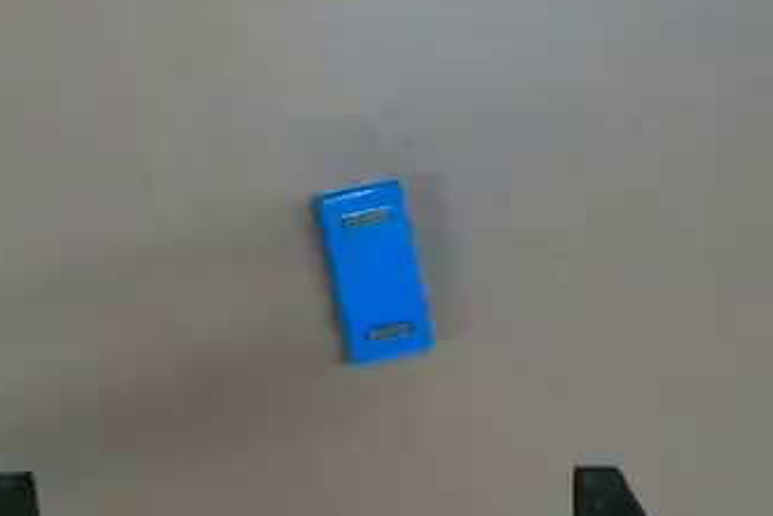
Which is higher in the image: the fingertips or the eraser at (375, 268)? the eraser at (375, 268)
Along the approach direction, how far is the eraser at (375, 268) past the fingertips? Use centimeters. 39.6 centimeters
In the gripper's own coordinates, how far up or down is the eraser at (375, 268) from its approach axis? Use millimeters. 60 millimeters down
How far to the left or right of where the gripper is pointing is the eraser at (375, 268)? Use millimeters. 14 millimeters to the right
